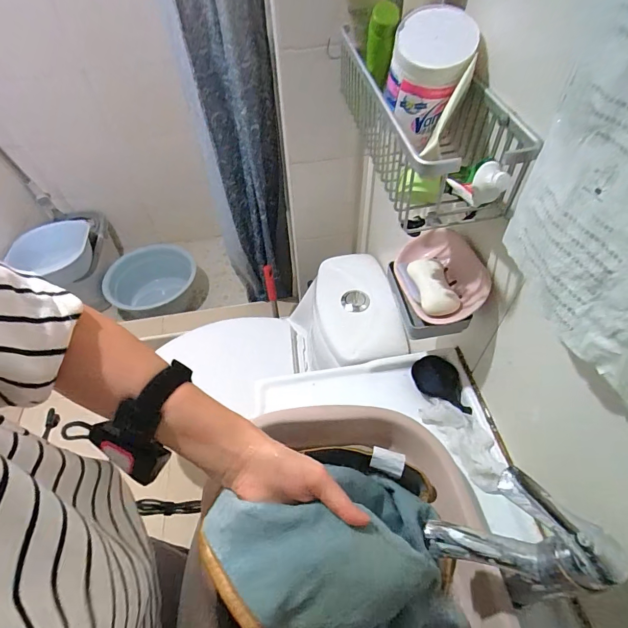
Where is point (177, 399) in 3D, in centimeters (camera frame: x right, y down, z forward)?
(-11.7, 7.3, 33.7)

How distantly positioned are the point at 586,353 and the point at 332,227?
1.02 meters

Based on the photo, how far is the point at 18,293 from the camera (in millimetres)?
279

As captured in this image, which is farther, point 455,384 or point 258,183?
point 258,183

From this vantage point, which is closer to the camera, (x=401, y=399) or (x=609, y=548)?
(x=609, y=548)

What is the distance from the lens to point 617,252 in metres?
0.26

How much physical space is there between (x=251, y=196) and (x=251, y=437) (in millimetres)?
912

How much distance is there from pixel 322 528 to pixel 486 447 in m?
0.30

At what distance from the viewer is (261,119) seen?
97.5 cm

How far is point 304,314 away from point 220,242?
1026 millimetres

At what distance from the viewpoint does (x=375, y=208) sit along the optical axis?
1.13 meters

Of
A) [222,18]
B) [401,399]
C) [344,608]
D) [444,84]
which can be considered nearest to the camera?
[344,608]

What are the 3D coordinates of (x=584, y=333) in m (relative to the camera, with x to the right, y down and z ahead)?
(0.205, 0.015, 0.295)

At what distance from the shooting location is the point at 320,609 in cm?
29.8

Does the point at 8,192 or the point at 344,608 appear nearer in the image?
the point at 344,608

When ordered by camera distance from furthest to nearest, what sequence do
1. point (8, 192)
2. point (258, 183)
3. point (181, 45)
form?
point (8, 192), point (258, 183), point (181, 45)

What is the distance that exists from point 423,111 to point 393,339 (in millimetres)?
519

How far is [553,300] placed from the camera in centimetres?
31.4

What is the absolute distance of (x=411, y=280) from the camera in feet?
1.75

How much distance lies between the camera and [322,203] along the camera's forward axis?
118.9 centimetres

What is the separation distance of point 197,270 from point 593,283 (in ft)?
6.59

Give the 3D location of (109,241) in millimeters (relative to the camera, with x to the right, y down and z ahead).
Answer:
(-1126, -398, 2148)

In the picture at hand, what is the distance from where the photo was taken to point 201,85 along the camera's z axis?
0.94 metres
